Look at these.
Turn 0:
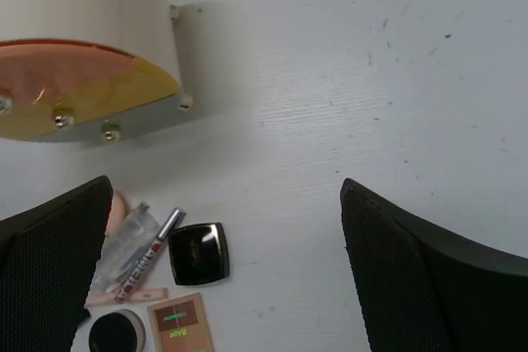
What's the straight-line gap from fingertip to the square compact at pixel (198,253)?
31.1 centimetres
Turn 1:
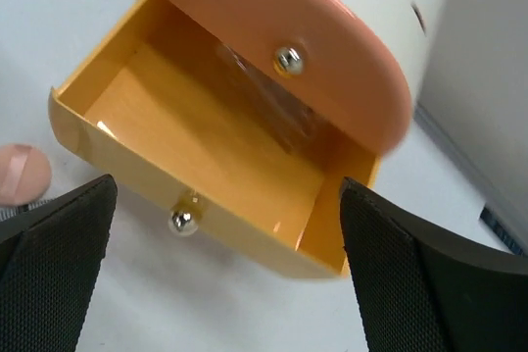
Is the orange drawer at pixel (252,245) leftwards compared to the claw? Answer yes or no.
No
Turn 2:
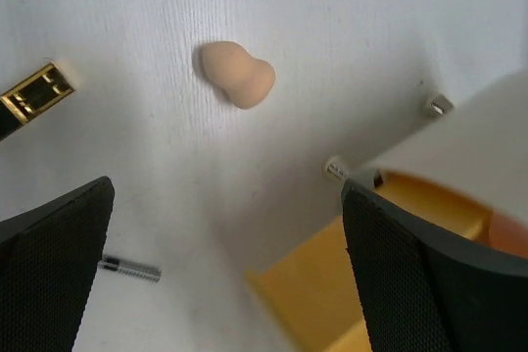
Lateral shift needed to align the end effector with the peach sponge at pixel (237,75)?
Right by 0.2 centimetres
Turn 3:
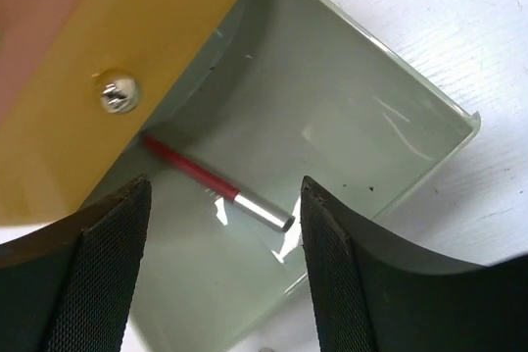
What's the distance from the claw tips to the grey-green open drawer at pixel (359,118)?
12.2 centimetres
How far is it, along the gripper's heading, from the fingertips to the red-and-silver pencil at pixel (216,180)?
8.0 centimetres
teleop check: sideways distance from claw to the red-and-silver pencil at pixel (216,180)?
Left by 1.3 centimetres
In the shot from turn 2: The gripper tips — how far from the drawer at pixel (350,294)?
9.0 centimetres
